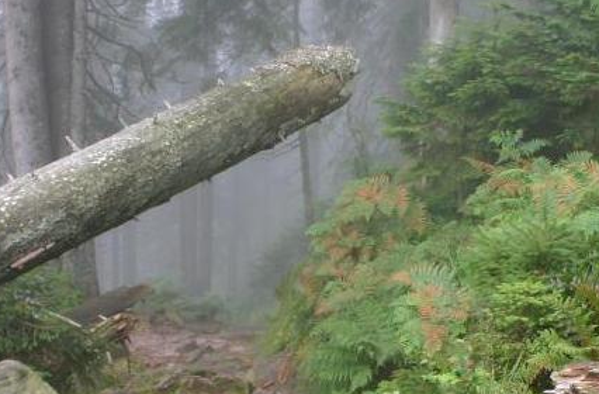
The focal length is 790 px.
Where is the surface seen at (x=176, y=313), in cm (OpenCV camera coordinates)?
(-250, 236, 1579)

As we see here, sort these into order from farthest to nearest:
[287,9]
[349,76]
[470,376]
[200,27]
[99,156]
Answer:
[287,9] → [200,27] → [349,76] → [99,156] → [470,376]

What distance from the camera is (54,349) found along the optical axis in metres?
7.59

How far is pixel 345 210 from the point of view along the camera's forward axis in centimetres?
920

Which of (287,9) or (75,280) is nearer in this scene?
(75,280)

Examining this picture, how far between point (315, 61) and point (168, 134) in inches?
74.0

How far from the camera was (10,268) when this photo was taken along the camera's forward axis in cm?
608

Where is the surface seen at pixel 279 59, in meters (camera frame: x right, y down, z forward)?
(-0.21, -1.36, 8.14)

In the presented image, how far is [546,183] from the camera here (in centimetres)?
653

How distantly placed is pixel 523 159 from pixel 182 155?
140 inches

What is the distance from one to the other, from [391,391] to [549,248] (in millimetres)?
1532

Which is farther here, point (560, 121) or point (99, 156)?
point (560, 121)

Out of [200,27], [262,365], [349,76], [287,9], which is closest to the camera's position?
[349,76]

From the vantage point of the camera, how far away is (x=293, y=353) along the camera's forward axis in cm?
881

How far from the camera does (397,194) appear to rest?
8.99m

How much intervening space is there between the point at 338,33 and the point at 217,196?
19.4 metres

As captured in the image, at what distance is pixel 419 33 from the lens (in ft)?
64.4

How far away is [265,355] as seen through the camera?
33.2ft

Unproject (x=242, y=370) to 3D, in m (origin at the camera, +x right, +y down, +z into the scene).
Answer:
(-0.74, 2.26, 10.06)

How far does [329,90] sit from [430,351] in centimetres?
365

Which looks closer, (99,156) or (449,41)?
(99,156)

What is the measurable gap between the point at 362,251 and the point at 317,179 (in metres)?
22.9

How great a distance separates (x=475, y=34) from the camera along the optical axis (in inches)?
381
